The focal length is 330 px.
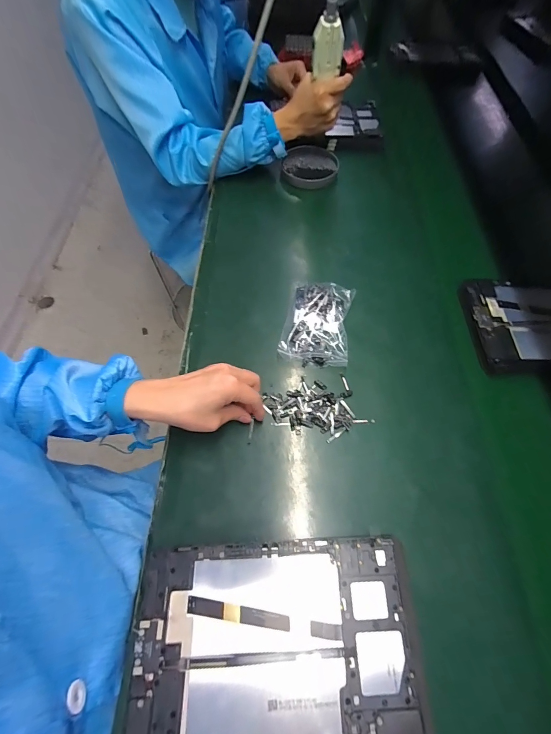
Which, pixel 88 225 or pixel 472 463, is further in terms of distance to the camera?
pixel 88 225

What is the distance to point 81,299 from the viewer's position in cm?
144.8

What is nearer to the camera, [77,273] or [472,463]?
[472,463]

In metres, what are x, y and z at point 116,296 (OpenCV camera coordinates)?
(-0.673, -0.301, 1.455)

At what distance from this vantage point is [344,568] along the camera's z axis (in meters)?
0.326

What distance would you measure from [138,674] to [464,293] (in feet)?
1.937

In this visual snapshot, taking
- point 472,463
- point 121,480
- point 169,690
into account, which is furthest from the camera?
point 121,480

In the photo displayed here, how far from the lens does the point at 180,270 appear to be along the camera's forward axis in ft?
3.128

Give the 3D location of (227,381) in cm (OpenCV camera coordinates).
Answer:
(-5.0, 1.6, 35.9)

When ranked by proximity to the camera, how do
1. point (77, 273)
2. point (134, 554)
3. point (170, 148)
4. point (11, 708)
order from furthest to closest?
point (77, 273)
point (170, 148)
point (134, 554)
point (11, 708)

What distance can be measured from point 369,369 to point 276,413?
0.470 ft

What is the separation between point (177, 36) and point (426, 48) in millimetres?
752

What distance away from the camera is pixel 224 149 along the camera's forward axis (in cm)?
58.6

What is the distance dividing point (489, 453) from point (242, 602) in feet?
1.094

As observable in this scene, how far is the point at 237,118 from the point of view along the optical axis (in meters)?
0.565

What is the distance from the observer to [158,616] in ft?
1.031

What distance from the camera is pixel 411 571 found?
0.340 m

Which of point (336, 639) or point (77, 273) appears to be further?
point (77, 273)

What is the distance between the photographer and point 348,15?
1060 mm

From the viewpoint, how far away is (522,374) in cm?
46.2

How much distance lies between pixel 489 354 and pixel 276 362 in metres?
0.297

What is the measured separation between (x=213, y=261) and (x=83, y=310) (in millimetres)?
1098

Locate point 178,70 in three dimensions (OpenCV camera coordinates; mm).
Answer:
(-183, -567, 633)
